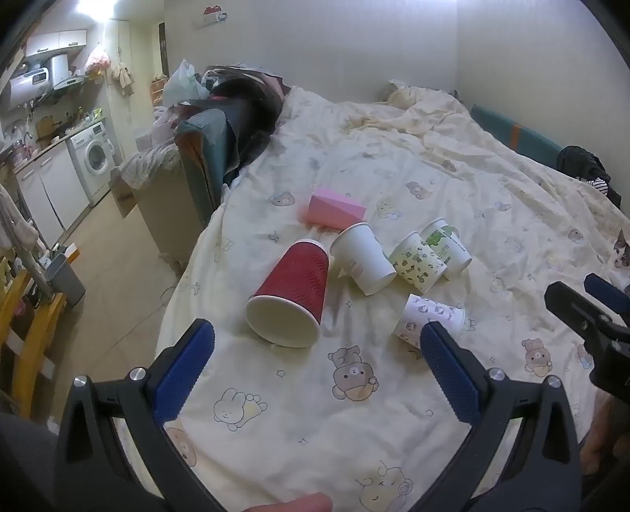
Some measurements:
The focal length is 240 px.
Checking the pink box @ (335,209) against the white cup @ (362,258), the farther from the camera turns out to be the pink box.
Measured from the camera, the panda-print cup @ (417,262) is 309 mm away.
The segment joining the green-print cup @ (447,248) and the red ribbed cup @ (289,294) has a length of 245 mm.
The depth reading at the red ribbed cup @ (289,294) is 240 mm.
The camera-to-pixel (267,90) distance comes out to 965 mm.
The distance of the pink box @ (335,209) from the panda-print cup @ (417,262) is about 171 mm.
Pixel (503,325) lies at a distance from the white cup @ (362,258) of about 251 mm.
